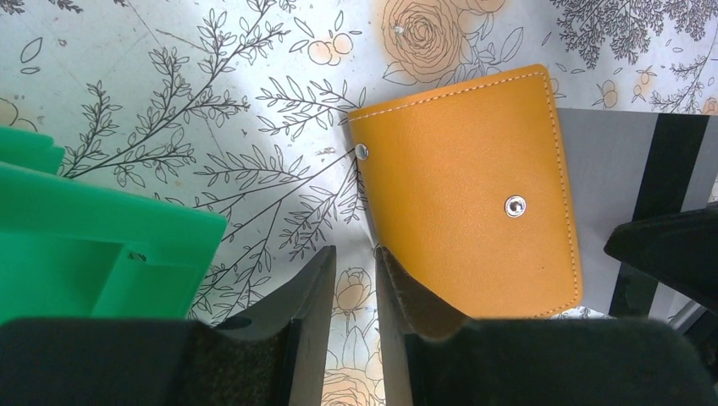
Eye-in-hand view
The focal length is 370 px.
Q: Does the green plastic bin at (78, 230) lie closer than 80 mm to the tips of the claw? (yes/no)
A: no
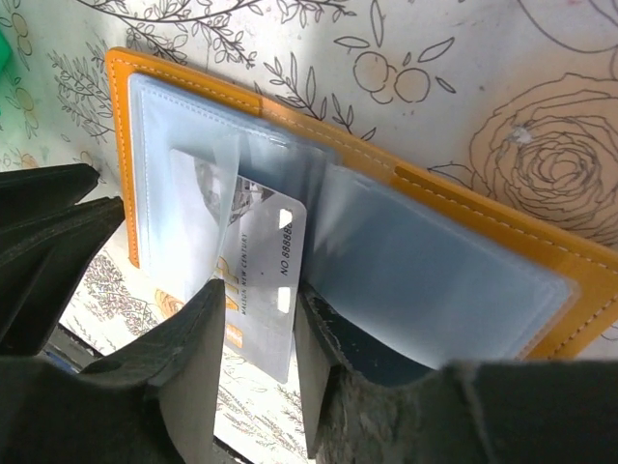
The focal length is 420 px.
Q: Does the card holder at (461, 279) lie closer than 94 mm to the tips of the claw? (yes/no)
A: yes
